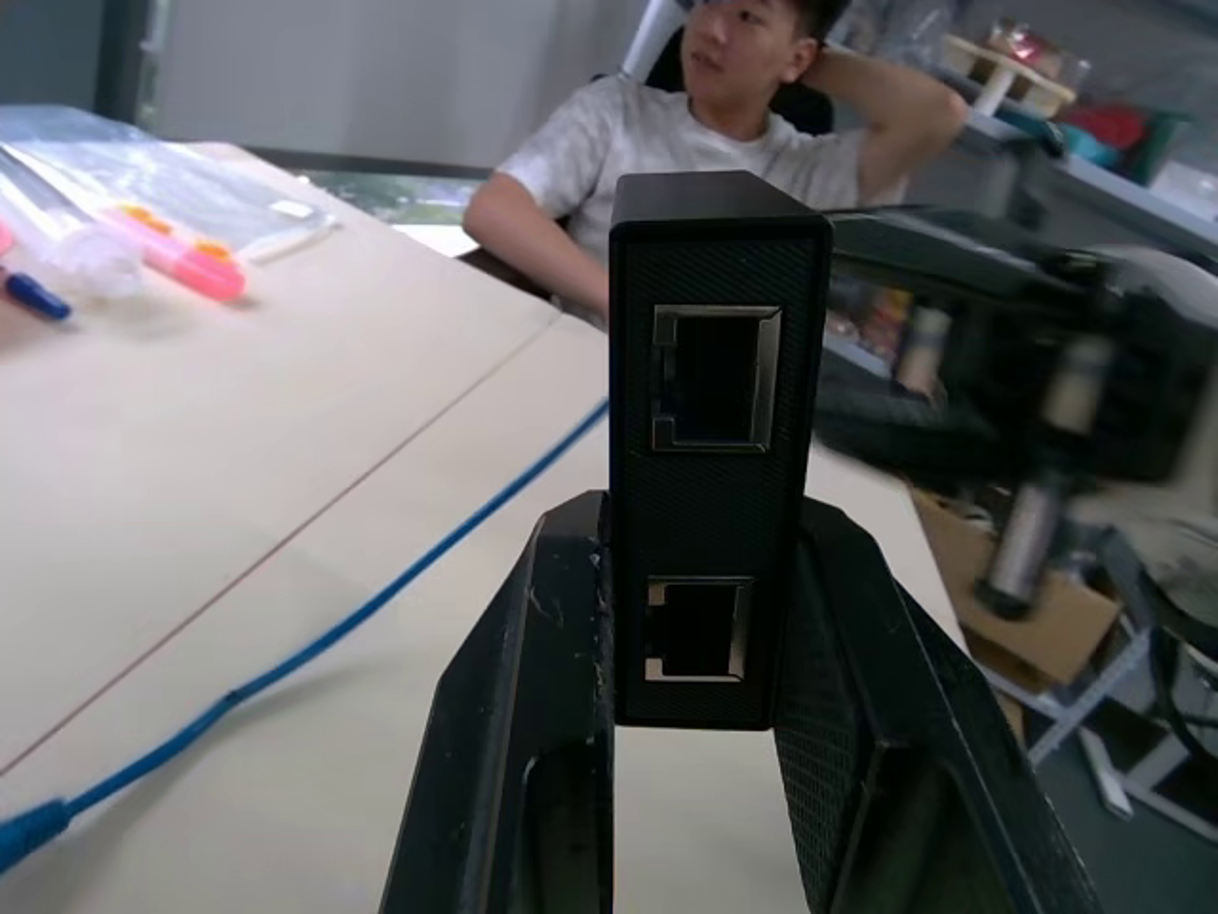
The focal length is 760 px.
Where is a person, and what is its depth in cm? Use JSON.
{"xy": [667, 143], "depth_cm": 95.0}
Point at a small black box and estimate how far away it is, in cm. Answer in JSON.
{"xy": [722, 448], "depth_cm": 7.8}
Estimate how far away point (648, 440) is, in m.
0.079
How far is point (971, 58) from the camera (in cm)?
136.9
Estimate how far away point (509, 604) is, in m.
0.071
